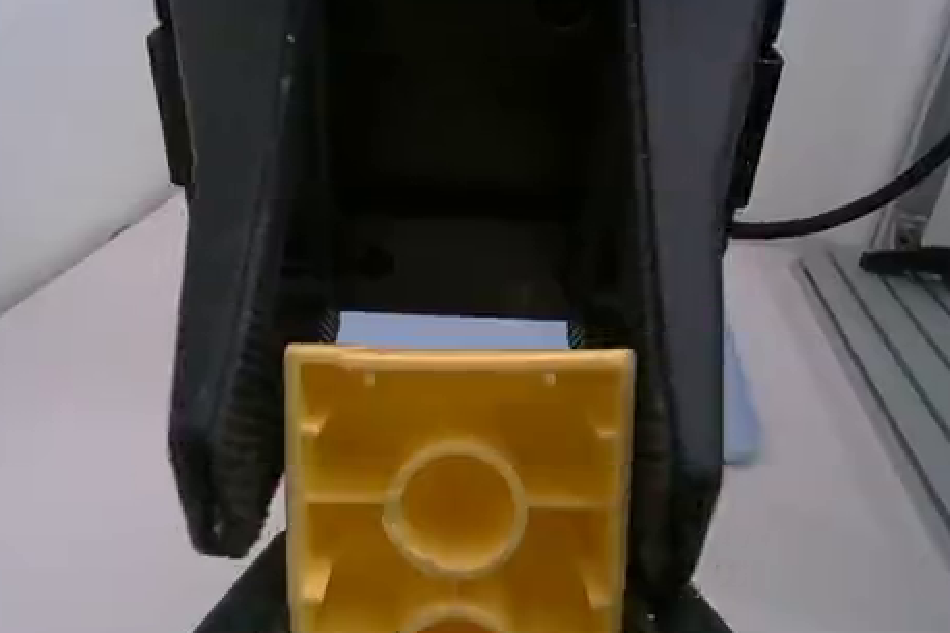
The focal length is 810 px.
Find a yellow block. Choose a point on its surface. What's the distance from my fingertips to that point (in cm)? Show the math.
Where the fingertips would meet: pixel (455, 567), depth: about 9.5 cm
Yellow block: pixel (457, 544), depth: about 7.2 cm
Forward = object depth - fingertip depth = 7.2 - 9.5 = -2.3 cm
Right of the fingertips: about 0.0 cm
Down from the fingertips: about -1.0 cm
Total distance = sqrt(forward^2 + right^2 + down^2) = sqrt((-2.3)^2 + 0.0^2 + (-1.0)^2) = 2.5 cm
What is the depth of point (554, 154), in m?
0.13
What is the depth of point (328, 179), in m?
0.13
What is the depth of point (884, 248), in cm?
83.9
